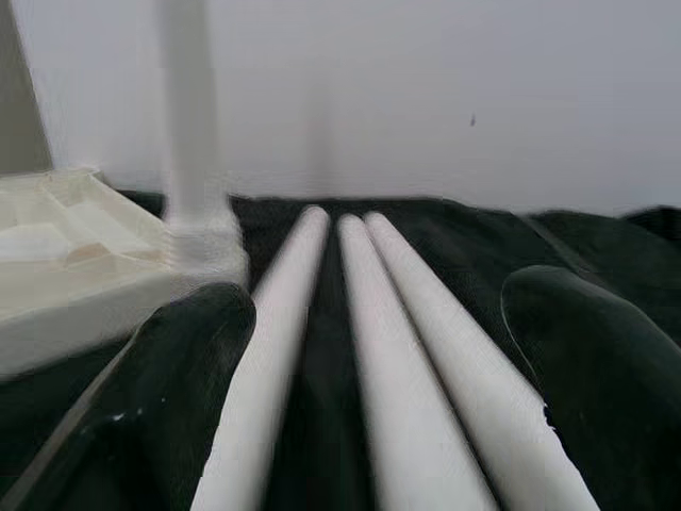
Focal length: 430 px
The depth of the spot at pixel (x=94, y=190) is 21.2 inches.
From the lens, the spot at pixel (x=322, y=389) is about 8.8 inches away.
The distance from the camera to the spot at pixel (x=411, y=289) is 10.3 inches.
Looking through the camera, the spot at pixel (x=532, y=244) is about 17.3 inches away.
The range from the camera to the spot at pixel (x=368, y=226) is 16.5 inches.
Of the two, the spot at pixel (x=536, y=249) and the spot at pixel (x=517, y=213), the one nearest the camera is the spot at pixel (x=536, y=249).
